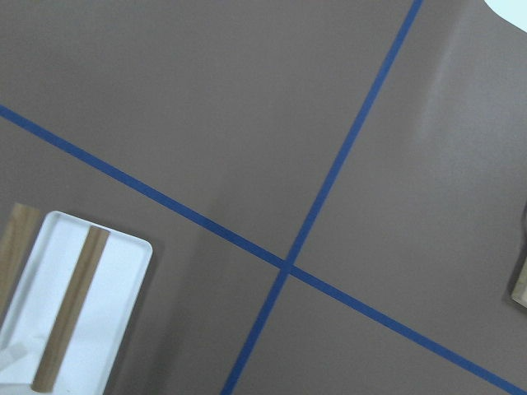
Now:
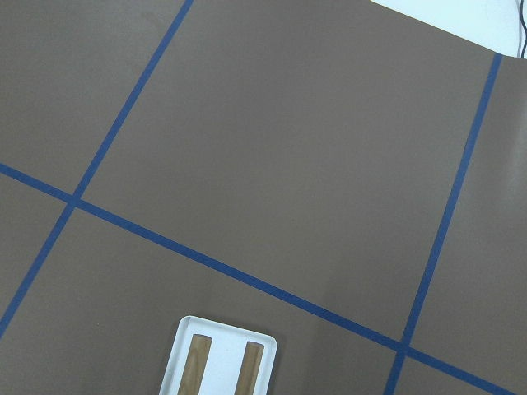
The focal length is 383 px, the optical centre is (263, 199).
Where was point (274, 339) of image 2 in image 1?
[150, 244]
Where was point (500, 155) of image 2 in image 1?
[417, 82]
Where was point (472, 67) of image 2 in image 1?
out of view
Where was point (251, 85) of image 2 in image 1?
out of view
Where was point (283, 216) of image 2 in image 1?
[177, 119]
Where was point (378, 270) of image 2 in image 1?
[272, 186]
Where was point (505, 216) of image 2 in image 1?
[412, 145]
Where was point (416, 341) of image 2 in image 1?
[301, 260]
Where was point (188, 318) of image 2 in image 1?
[56, 214]
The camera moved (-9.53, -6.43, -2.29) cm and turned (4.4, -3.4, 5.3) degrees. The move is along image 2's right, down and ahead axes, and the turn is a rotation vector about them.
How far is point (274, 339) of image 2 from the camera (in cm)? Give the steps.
Match in image 1: (150, 244)
Lens distortion: small
Corrected for the turn = (150, 244) rotated by (-4.4, 3.4, -5.3) degrees = (179, 282)
Shift in x = 179 − 274 = -95 px
Pixels from centre = 179 − 263 = -84 px
Depth = (focal length × move right − pixels from centre × move ahead) / shift = (383 × (-9.53) − (-84) × (-2.29)) / (-95) = (-3649.99 − 192.36) / (-95) = -3842.35 / (-95) = 40.4 cm
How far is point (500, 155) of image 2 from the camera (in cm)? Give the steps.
Match in image 1: (417, 82)
Lens distortion: small
Corrected for the turn = (417, 82) rotated by (-4.4, 3.4, -5.3) degrees = (430, 96)
Shift in x = 430 − 500 = -70 px
Pixels from centre = 430 − 263 = 167 px
Depth = (focal length × move right − pixels from centre × move ahead) / shift = (383 × (-9.53) − 167 × (-2.29)) / (-70) = (-3649.99 − (-382.43)) / (-70) = -3267.56 / (-70) = 46.7 cm
